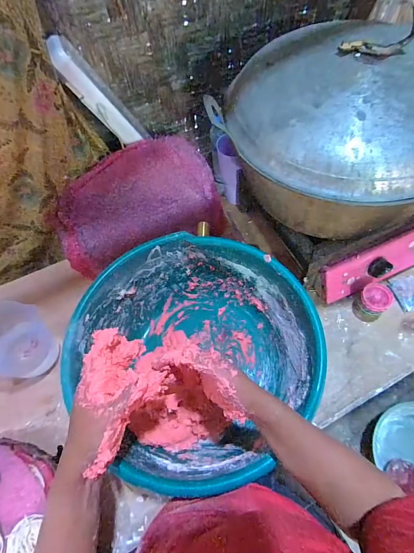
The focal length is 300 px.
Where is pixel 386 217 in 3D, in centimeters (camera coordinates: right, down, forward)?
(32.4, -10.4, 51.2)

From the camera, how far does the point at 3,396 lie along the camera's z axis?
64.8cm

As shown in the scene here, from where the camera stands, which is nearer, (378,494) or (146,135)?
(378,494)

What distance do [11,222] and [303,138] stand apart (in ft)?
2.315

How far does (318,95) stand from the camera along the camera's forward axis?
18.11 inches

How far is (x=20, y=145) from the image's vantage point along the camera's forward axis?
2.089 ft

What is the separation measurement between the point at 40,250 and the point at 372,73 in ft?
2.809

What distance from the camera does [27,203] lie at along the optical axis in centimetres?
74.0

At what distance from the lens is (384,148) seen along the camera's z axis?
412mm

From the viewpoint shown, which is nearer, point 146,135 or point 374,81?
point 374,81

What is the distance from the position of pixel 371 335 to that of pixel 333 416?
0.210 metres

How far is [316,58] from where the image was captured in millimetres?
496

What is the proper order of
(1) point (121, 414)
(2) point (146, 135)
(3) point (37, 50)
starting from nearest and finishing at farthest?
(1) point (121, 414)
(3) point (37, 50)
(2) point (146, 135)

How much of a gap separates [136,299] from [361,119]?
53.6cm

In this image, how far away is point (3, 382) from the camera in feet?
2.163

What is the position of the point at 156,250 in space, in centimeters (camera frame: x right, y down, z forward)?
(-10.1, -5.1, 62.0)

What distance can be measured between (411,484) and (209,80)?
5.587 ft

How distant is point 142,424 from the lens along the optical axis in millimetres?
522

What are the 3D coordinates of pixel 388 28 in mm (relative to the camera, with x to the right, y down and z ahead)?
(319, -432, 509)

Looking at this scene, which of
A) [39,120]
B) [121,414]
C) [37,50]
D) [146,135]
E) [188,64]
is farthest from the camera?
[146,135]

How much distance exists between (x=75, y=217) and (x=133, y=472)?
24.80 inches

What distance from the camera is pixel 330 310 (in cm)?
69.1

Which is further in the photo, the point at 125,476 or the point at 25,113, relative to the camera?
the point at 25,113
